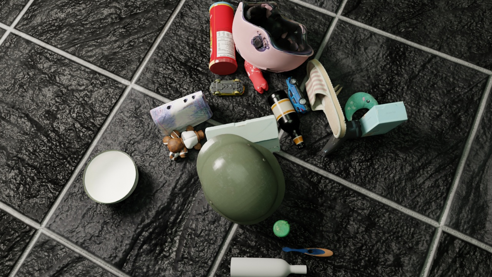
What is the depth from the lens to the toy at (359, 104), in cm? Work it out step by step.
Edge pixels: (345, 117), (375, 99)
Real span across the line of sight: about 10.3 cm
Apparent span = sqrt((375 - 345)^2 + (117 - 99)^2) = 35 px
Focal length: about 350 px
Depth = focal length * real span / apparent span = 350 * 10.3 / 35 = 103.0 cm
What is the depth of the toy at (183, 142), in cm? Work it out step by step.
Edge pixels: (168, 149), (204, 132)
Real span across the line of sight: about 11.6 cm
Apparent span = sqrt((204 - 168)^2 + (149 - 132)^2) = 40 px
Depth = focal length * real span / apparent span = 350 * 11.6 / 40 = 101.5 cm
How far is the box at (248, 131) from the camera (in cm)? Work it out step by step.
Edge pixels: (207, 140), (277, 126)
Real span across the line of sight: about 20.0 cm
Apparent span = sqrt((277 - 207)^2 + (140 - 126)^2) = 71 px
Depth = focal length * real span / apparent span = 350 * 20.0 / 71 = 98.6 cm
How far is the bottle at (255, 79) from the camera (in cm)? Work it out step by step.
Edge pixels: (245, 60), (262, 93)
Real span across the line of sight: about 11.5 cm
Apparent span = sqrt((262 - 245)^2 + (93 - 60)^2) = 37 px
Depth = focal length * real span / apparent span = 350 * 11.5 / 37 = 108.8 cm
